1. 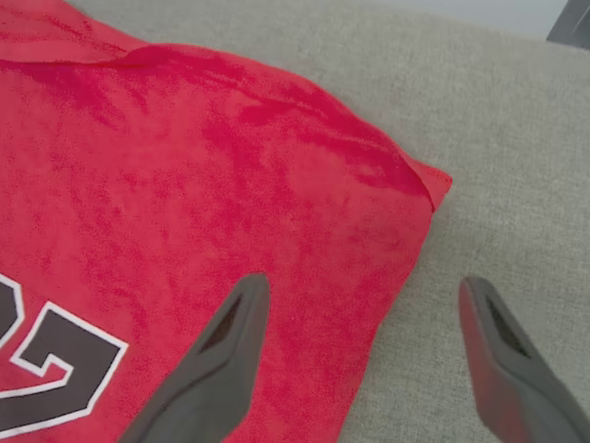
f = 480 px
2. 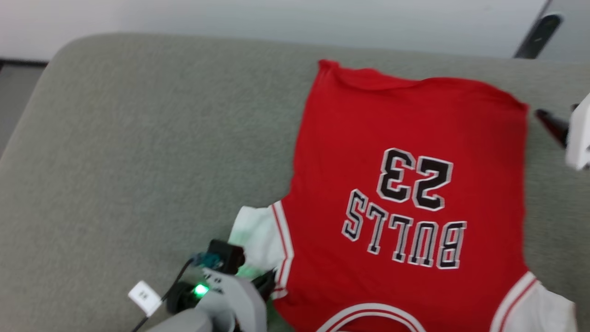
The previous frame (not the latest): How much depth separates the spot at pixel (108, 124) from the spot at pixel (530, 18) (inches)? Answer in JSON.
{"answer_in": 7.1}

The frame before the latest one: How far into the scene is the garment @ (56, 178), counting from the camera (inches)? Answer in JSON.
{"answer_in": 10.0}

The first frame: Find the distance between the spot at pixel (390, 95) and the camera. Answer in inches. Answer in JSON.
{"answer_in": 10.3}

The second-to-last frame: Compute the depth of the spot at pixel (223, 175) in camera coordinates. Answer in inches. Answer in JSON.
{"answer_in": 9.7}

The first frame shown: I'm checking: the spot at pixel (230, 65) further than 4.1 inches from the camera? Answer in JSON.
{"answer": true}

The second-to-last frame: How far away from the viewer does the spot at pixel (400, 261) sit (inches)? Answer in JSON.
{"answer_in": 8.8}

